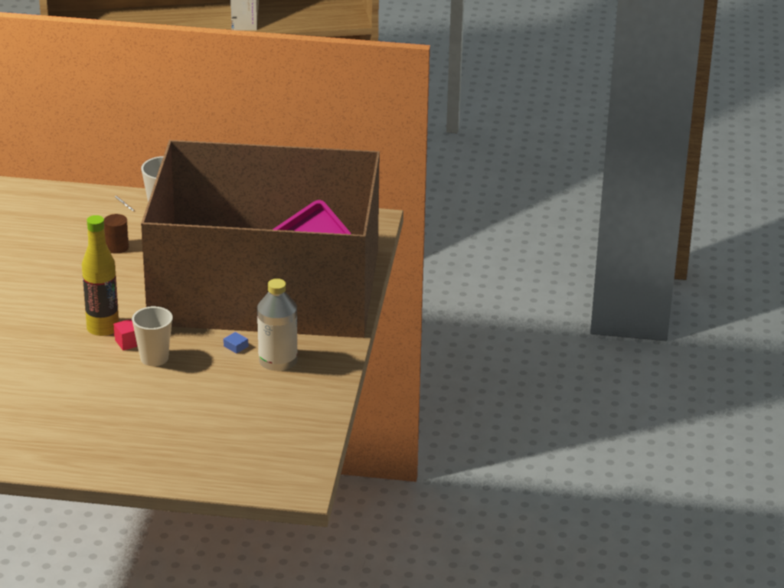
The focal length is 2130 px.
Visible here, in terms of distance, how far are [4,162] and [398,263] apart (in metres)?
0.893

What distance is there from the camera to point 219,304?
3.858m

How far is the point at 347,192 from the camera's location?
405.1 centimetres

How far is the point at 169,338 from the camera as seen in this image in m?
3.779

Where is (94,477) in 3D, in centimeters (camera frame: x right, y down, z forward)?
(-49.4, 30.4, 352.9)

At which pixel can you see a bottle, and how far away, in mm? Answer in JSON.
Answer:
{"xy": [277, 328], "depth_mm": 3734}

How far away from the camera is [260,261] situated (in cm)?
379.8

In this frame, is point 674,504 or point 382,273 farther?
point 674,504

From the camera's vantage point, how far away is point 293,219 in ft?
13.104

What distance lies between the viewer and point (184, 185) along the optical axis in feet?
13.358

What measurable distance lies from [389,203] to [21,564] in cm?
115.5

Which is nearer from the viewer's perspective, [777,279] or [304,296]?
[304,296]

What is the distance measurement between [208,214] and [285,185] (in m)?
0.169

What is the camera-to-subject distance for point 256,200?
4078 millimetres

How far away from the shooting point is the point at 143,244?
12.462ft

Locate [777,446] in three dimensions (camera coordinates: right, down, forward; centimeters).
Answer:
(93.1, 36.9, 513.6)

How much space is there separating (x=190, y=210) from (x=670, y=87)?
4.860 ft

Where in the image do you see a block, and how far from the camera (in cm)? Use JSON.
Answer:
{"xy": [236, 342], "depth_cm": 382.5}

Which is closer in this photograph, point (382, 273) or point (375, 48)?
point (382, 273)
